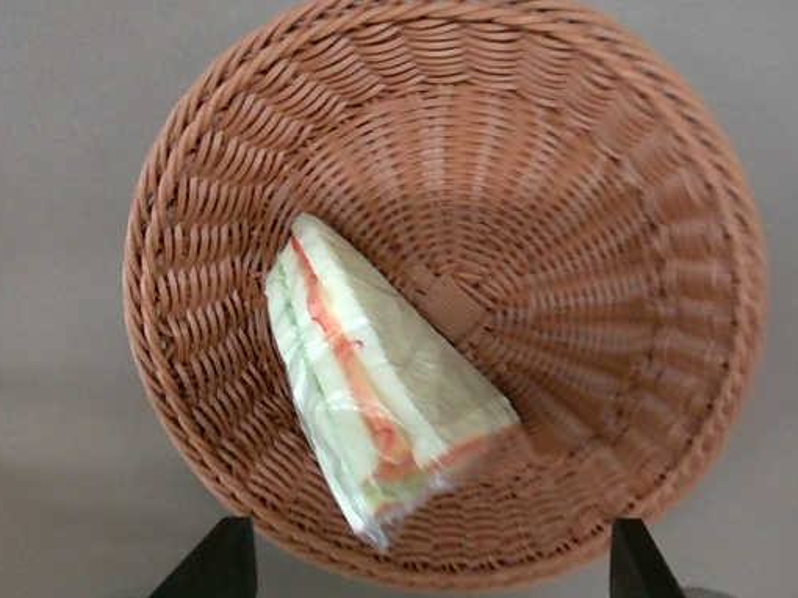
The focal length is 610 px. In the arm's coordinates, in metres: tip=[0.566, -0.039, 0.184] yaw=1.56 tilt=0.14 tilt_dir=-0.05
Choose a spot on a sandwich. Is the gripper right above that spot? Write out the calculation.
Sandwich: pixel (388, 379)
Spot straight below the gripper: (453, 392)
Gap right in the image ~ -0.023 m
Gap up in the image ~ 0.011 m
Image right, in the arm's axes = (cos(yaw), sin(yaw)) = (cos(1.56), sin(1.56)) = (0.011, 1.000)
Image up, in the arm's axes = (-sin(yaw), cos(yaw)) = (-1.000, 0.011)
Move = gap right * image right + gap up * image up = -0.023 * (0.011, 1.000) + 0.011 * (-1.000, 0.011) = (-0.011, -0.023) m
New position = tip + move = (0.566, -0.039) + (-0.011, -0.023) = (0.555, -0.062) m
Length of the move = sqrt((-0.011)**2 + (-0.023)**2) = 0.025 m
Lined up (within 0.02 m)? 0.025 >= 0.02, so no
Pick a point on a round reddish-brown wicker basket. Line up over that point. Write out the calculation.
Round reddish-brown wicker basket: pixel (636, 183)
Spot straight below the gripper: (453, 392)
Gap right in the image ~ 0.088 m
Gap up in the image ~ 0.078 m
Image right, in the arm's axes = (cos(yaw), sin(yaw)) = (cos(1.56), sin(1.56)) = (0.011, 1.000)
Image up, in the arm's axes = (-sin(yaw), cos(yaw)) = (-1.000, 0.011)
Move = gap right * image right + gap up * image up = 0.088 * (0.011, 1.000) + 0.078 * (-1.000, 0.011) = (-0.077, 0.089) m
New position = tip + move = (0.566, -0.039) + (-0.077, 0.089) = (0.489, 0.050) m
Length of the move = sqrt((-0.077)**2 + 0.089**2) = 0.118 m
Already lined up (within 0.02 m)? 0.118 >= 0.02, so no
